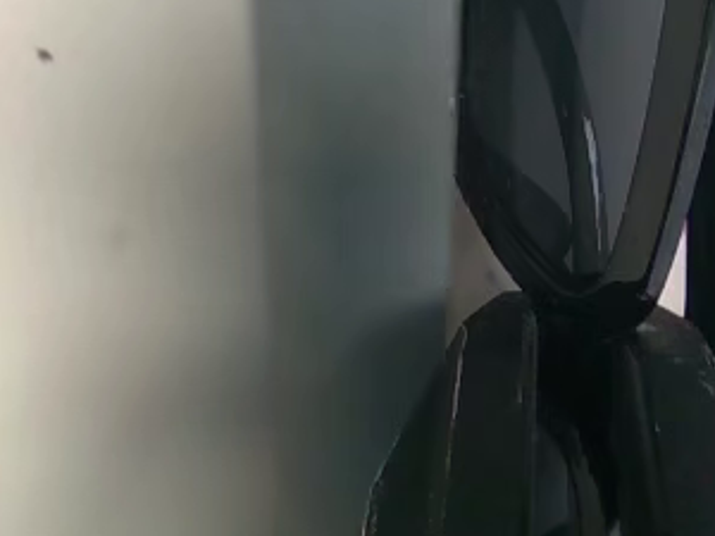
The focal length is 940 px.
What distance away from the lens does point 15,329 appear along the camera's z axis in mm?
143

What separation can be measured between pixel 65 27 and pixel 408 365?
0.077 m

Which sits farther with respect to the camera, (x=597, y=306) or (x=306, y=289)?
(x=306, y=289)

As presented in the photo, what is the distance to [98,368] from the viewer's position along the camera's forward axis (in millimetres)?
149

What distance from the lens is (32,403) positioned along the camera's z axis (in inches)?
5.82

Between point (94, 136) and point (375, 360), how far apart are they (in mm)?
58

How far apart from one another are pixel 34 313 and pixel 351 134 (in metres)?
0.053

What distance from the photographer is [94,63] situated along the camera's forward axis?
0.434 ft

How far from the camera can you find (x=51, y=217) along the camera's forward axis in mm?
139

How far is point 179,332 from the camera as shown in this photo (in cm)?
15.0

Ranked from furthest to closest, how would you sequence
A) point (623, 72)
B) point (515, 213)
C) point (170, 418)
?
point (170, 418) → point (515, 213) → point (623, 72)

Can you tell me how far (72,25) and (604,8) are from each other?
0.070 m

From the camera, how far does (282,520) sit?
6.64 inches

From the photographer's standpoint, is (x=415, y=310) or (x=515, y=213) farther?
(x=415, y=310)

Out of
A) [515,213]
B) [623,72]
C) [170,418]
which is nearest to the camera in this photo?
[623,72]

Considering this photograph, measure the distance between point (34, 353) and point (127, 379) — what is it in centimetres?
1.4

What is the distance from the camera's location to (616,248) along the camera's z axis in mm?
109

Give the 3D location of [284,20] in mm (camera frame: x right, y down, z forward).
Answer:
(-10, -36, 137)

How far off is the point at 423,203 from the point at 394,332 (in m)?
0.023

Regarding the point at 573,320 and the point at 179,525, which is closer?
the point at 573,320

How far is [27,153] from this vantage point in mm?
134

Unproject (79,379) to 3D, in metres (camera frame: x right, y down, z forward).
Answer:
(-0.042, 0.017, 0.149)

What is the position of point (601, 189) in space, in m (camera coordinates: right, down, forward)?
(0.030, -0.010, 0.113)
